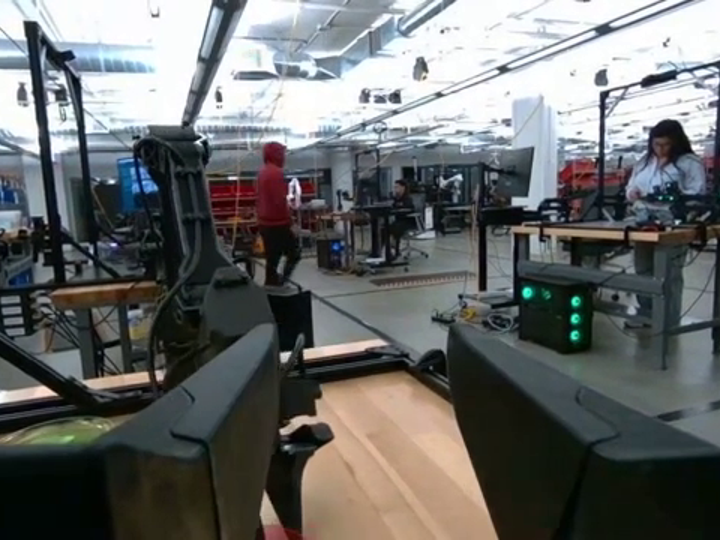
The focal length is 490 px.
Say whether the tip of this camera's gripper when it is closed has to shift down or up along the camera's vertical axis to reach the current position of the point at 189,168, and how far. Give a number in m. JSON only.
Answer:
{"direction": "up", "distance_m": 0.132}

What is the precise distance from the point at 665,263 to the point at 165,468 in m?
3.338

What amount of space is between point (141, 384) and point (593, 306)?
310.3cm

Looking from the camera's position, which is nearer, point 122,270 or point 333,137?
point 122,270

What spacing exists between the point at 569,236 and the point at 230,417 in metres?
3.382

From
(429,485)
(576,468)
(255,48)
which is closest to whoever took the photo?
(576,468)

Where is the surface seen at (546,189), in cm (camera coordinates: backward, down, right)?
(-382.7, -60.9, 140.6)

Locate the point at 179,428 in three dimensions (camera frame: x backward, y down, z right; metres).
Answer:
(-0.060, 0.020, -0.023)

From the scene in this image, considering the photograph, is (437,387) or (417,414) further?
(437,387)

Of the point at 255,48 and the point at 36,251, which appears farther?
the point at 255,48

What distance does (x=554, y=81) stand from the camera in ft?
16.846

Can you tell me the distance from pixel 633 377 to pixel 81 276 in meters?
2.887

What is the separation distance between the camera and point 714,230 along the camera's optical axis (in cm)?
265.8

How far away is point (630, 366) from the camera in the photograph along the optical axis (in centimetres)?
301.2

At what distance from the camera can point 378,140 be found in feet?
18.443

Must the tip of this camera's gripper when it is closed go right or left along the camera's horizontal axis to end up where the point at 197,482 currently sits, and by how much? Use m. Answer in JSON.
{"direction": "left", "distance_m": 0.018}

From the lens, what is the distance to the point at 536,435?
2.89 inches

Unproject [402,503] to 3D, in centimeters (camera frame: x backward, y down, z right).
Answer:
(-48.7, 23.0, 4.1)

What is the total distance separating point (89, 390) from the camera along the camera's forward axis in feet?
2.257

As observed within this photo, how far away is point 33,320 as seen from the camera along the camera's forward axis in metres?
1.804

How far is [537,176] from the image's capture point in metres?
3.863

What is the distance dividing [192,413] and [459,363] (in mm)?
55

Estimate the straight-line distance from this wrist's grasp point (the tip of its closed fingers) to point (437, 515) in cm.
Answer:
42.2

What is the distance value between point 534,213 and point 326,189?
2578 millimetres

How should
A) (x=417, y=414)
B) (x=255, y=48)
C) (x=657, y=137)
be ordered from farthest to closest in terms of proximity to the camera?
(x=255, y=48) > (x=657, y=137) > (x=417, y=414)

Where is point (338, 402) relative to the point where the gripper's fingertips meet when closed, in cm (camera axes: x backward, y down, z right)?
(-61.1, 17.8, -3.4)

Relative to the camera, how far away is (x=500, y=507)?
0.085 m
